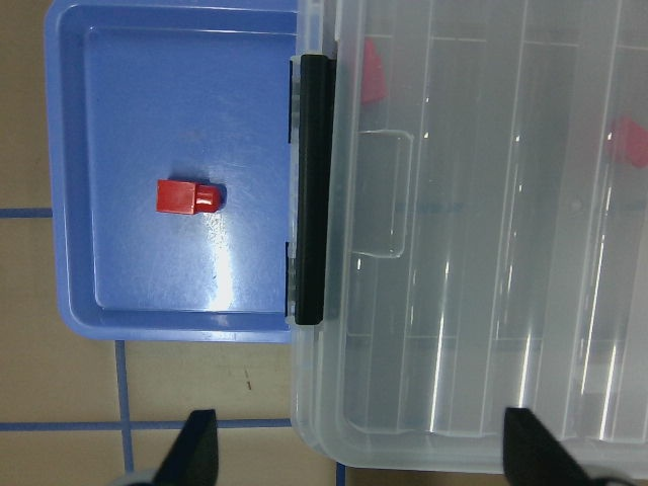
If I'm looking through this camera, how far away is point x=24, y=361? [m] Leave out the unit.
0.503

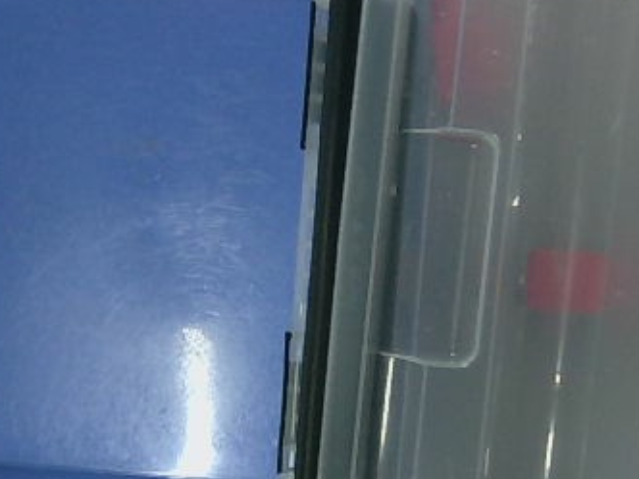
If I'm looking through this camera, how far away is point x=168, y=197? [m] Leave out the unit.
0.504

